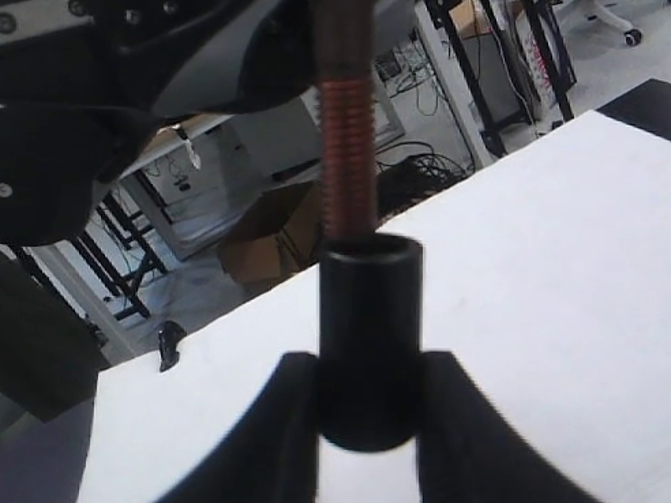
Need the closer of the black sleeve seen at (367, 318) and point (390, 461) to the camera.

The black sleeve seen at (367, 318), I think.

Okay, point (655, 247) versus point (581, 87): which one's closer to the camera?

Point (655, 247) is the nearer one.

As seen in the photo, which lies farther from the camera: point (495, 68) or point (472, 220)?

My answer is point (495, 68).

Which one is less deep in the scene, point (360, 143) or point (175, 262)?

Closer: point (360, 143)

